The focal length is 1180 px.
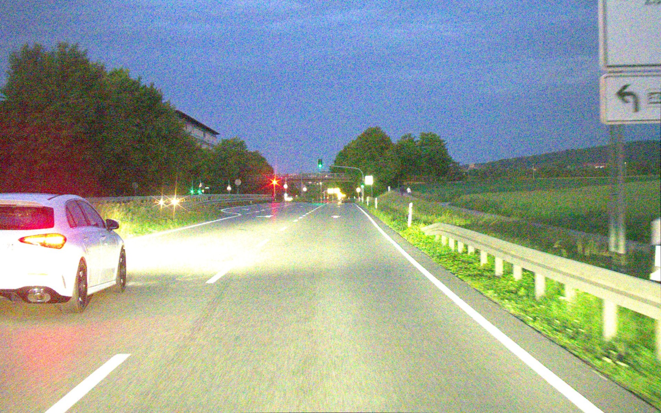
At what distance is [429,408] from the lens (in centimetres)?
814

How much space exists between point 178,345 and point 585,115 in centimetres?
606

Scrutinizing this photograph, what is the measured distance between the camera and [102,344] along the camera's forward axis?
1129 centimetres

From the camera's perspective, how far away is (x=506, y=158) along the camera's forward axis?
1467cm

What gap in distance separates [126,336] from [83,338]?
1.70 feet

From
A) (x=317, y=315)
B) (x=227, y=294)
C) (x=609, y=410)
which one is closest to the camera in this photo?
(x=609, y=410)

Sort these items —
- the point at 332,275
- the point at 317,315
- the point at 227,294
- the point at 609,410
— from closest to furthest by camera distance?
1. the point at 609,410
2. the point at 317,315
3. the point at 227,294
4. the point at 332,275

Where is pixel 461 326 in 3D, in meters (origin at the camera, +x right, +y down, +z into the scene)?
(1.47, 1.36, 13.03)

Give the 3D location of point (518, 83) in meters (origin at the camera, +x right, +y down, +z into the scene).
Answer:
(2.35, -1.47, 14.60)

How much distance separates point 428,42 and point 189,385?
7072mm

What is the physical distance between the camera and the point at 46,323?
42.4 feet

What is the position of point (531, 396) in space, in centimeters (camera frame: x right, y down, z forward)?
(149, 141, 862)

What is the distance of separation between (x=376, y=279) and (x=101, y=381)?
10.7 meters

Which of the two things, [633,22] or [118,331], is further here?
[633,22]

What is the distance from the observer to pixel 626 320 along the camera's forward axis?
476 inches

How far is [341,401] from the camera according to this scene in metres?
8.41

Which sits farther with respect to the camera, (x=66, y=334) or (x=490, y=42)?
(x=490, y=42)

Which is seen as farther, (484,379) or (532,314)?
(532,314)

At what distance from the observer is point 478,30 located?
14.7m

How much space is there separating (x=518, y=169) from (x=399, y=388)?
6.32 m

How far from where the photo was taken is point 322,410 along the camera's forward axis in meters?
8.08

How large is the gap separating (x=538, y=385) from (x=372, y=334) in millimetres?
3271

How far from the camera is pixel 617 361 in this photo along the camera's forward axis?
11092mm
